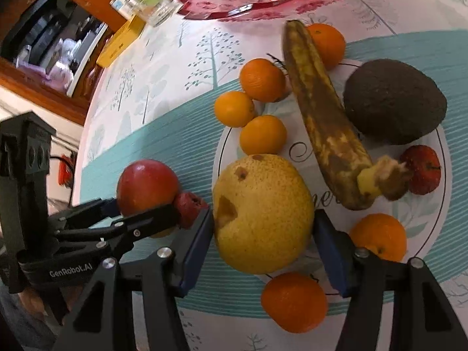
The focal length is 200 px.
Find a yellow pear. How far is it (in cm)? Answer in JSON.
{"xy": [264, 209], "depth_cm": 9.9}
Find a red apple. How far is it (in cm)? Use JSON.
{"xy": [147, 183], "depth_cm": 13.8}
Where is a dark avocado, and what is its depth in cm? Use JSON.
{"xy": [392, 102], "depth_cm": 9.4}
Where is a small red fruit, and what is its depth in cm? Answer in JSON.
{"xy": [421, 160], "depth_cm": 9.6}
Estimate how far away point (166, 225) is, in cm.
13.7
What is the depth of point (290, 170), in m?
0.11
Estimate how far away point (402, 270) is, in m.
0.06
